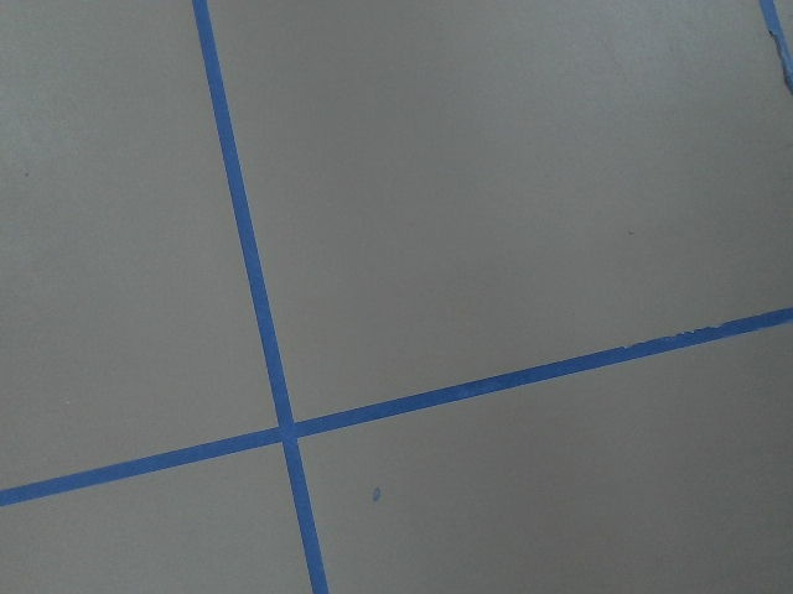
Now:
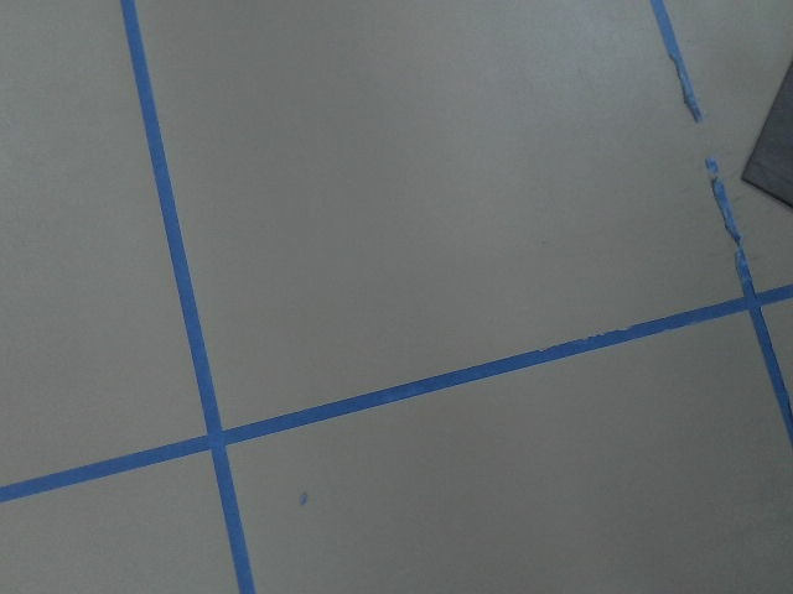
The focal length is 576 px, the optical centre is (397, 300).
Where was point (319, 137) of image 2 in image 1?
[393, 119]
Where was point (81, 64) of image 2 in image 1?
[148, 42]
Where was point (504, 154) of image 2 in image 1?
[589, 137]
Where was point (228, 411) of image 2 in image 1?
[300, 403]
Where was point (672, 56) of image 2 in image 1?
[772, 32]
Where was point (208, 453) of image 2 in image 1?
[280, 445]
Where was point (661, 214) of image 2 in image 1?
[756, 204]
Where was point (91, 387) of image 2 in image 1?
[161, 376]
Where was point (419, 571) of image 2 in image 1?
[493, 572]
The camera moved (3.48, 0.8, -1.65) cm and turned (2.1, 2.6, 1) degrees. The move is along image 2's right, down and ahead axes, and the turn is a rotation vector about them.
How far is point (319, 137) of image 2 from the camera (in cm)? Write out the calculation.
Match in image 1: (393, 119)
Lens distortion: small
Without the rotation = (393, 119) rotated by (-2.1, -2.6, -1) degrees = (364, 142)
Disparity in x = 364 − 319 = 45 px
Pixels from centre = 364 − 397 = -33 px
Depth = (focal length × move right − pixels from centre × move ahead) ÷ disparity = (576 × 3.48 − (-33) × (-1.65)) ÷ 45 = (2004.48 − 54.45) ÷ 45 = 1950.03 ÷ 45 = 43.3 cm
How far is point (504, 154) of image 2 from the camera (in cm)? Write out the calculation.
Match in image 1: (589, 137)
Lens distortion: small
Without the rotation = (589, 137) rotated by (-2.1, -2.6, -1) degrees = (556, 159)
Disparity in x = 556 − 504 = 52 px
Pixels from centre = 556 − 397 = 159 px
Depth = (focal length × move right − pixels from centre × move ahead) ÷ disparity = (576 × 3.48 − 159 × (-1.65)) ÷ 52 = (2004.48 − (-262.35)) ÷ 52 = 2266.83 ÷ 52 = 43.6 cm
